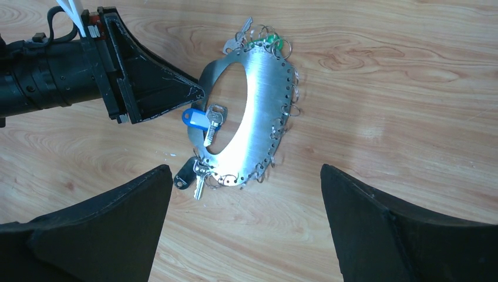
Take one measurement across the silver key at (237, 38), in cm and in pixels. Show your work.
Actual span ≈ 4.6 cm
Endpoints: (224, 53), (250, 24)
Span in pixels = √((250 - 224)² + (53 - 24)²) = 39 px
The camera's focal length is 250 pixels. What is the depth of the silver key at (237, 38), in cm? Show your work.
Depth = focal length × actual span / span in pixels = 250 × 4.6 / 39 = 29.5 cm
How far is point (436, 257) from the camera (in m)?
0.058
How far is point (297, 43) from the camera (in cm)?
28.4
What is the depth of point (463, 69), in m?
0.235
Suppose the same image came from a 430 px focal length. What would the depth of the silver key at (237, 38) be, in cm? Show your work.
Depth = focal length × actual span / span in pixels = 430 × 4.6 / 39 = 50.7 cm
